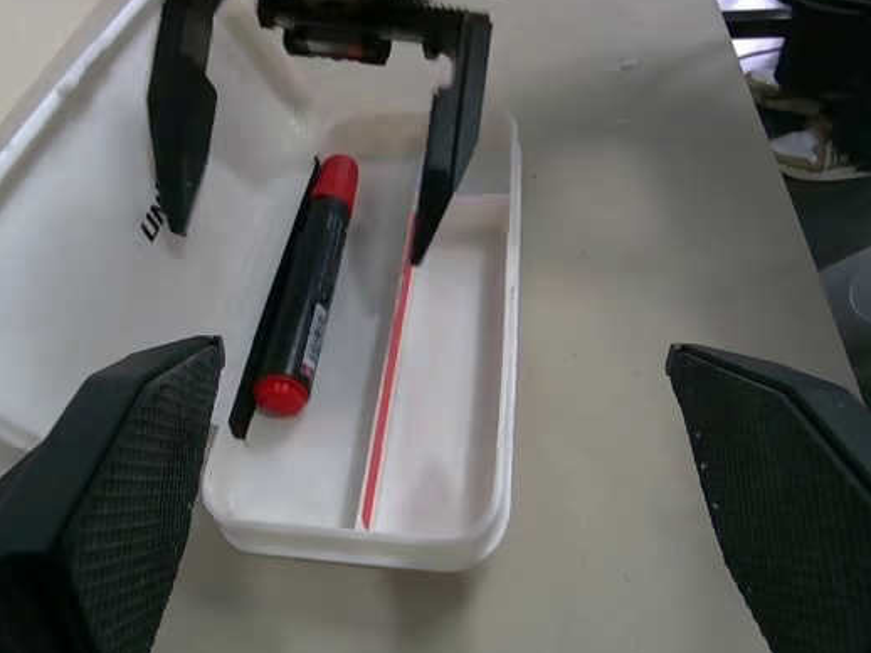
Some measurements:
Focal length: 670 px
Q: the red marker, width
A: 1.6 centimetres.
